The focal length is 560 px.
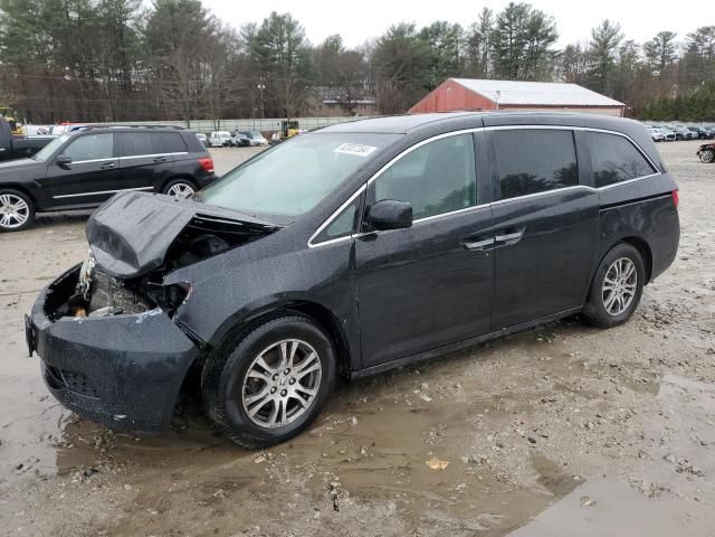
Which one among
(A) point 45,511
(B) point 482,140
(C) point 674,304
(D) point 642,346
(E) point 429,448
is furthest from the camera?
(C) point 674,304

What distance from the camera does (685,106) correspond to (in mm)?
65312

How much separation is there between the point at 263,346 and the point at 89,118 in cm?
7615

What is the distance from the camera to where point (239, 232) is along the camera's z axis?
10.2 ft

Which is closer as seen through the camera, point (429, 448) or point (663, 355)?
point (429, 448)

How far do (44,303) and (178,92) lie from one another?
235 feet

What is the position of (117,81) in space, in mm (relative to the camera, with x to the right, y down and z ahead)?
(-29921, -23365, 70062)

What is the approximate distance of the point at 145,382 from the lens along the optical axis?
2.75 m

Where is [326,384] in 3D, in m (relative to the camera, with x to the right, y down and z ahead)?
(-0.18, 0.67, 3.27)

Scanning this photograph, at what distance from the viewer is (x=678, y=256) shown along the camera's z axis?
726 centimetres

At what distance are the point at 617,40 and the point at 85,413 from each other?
300ft

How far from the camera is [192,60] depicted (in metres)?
68.8

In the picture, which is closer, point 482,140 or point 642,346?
point 482,140

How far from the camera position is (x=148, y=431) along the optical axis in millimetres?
2844

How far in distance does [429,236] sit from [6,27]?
76.3 metres

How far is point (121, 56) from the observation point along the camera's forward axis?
69562 millimetres

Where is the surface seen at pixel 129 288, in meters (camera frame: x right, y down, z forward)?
(-1.24, 0.11, 3.04)

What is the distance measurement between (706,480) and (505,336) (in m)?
1.67

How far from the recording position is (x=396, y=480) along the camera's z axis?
2854 millimetres

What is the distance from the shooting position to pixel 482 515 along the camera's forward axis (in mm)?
2609

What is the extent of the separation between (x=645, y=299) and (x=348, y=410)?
3.66m

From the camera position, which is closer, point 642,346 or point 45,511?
point 45,511

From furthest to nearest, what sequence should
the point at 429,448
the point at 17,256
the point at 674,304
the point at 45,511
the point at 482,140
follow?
the point at 17,256 > the point at 674,304 > the point at 482,140 > the point at 429,448 > the point at 45,511
